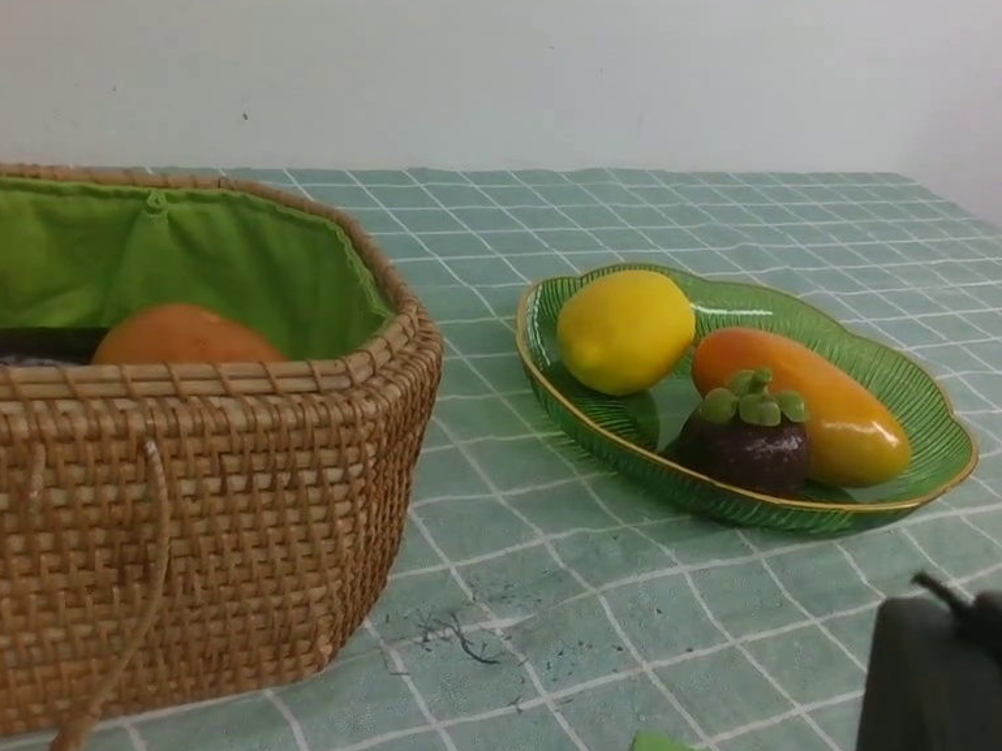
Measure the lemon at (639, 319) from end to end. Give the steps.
True span ≈ 7.3 cm
Endpoints: (571, 371), (680, 289)
Apparent span = √((680 - 571)² + (371 - 289)²) = 136 px
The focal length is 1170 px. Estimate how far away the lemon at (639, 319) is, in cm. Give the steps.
Depth = focal length × true span / apparent span = 1170 × 7.3 / 136 = 62.8 cm
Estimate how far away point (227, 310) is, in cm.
47.4
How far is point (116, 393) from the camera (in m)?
0.328
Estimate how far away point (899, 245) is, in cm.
93.5
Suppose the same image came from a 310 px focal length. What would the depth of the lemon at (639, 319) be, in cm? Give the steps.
Depth = focal length × true span / apparent span = 310 × 7.3 / 136 = 16.6 cm
